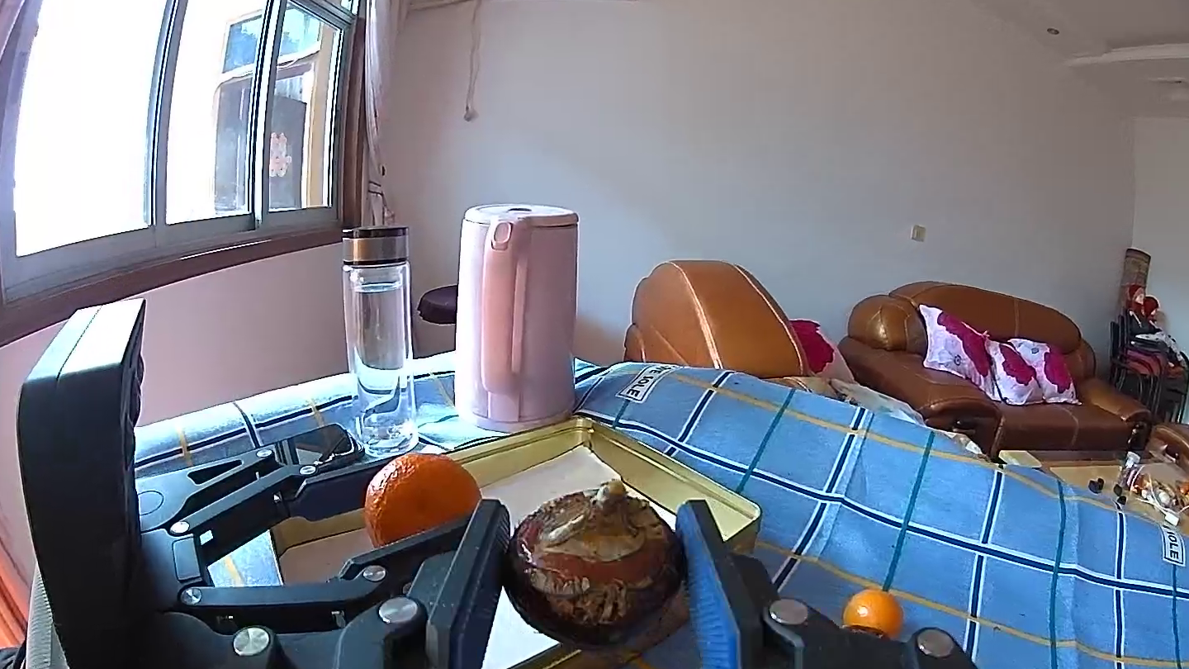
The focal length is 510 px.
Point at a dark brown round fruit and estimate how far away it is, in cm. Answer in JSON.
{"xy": [594, 565], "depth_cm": 9.8}
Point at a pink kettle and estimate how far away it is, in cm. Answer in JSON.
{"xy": [516, 252], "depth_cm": 42.6}
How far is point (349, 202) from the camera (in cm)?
203.2
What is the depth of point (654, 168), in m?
2.353
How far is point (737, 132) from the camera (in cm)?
226.5
